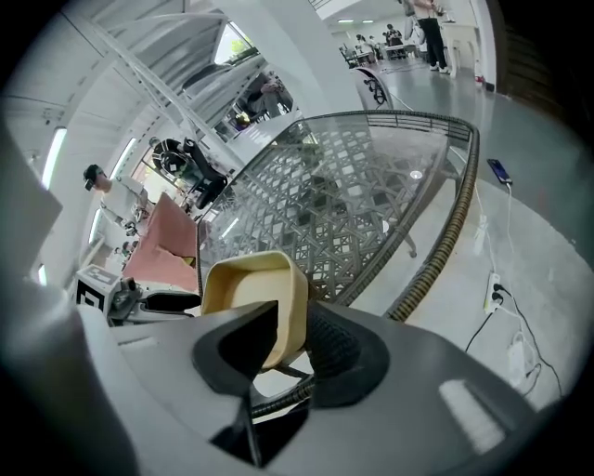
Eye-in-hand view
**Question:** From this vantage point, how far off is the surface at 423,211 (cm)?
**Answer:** 13.4cm

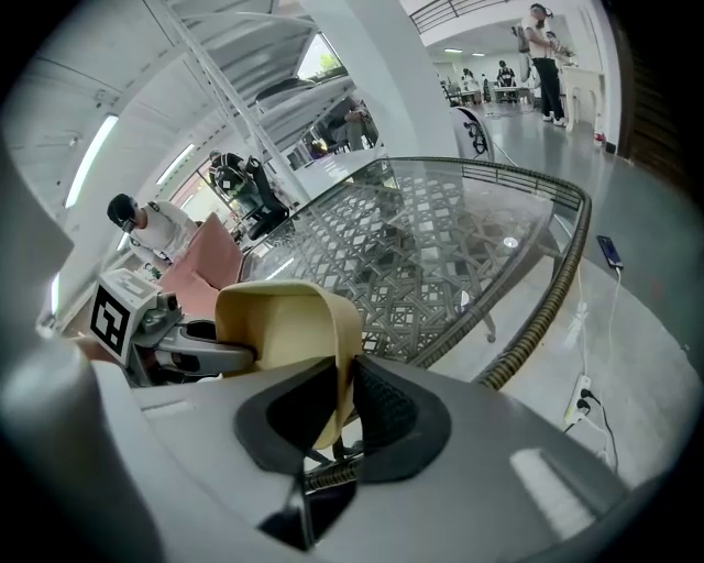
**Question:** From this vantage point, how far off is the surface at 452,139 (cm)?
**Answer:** 51.7cm

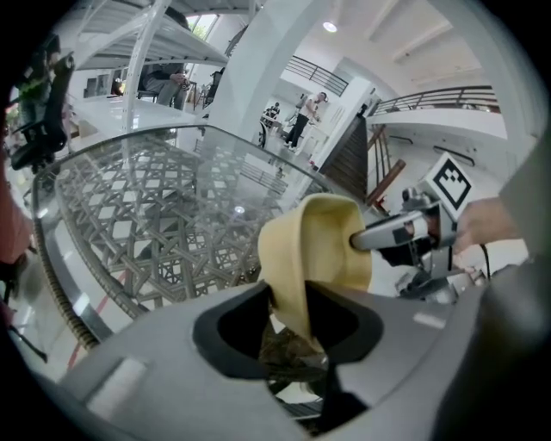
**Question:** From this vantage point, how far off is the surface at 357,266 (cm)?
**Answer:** 16.7cm

